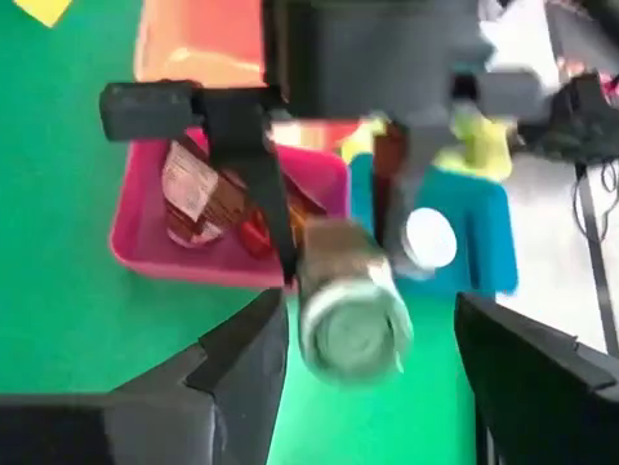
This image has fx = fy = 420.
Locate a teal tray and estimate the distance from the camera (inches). (x=494, y=246), 17.5 inches
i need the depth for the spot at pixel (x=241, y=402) 2.8 inches
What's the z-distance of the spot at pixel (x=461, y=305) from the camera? 4.0 inches
